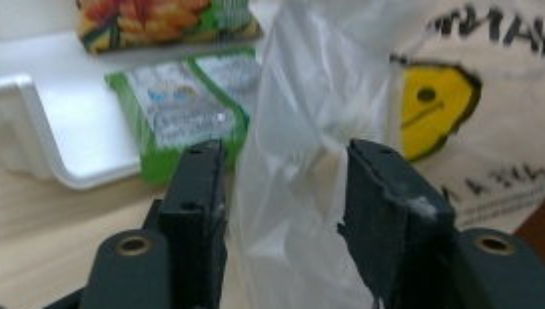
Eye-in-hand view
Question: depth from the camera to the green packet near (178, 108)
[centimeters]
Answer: 23.8 centimeters.

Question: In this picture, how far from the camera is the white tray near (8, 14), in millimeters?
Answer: 325 millimeters.

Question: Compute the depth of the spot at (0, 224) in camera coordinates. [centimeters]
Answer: 22.2 centimeters.

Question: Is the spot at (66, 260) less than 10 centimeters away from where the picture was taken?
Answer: No.

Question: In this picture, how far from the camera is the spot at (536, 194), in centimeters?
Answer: 29.4 centimeters.

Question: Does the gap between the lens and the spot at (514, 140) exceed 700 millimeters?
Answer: No.

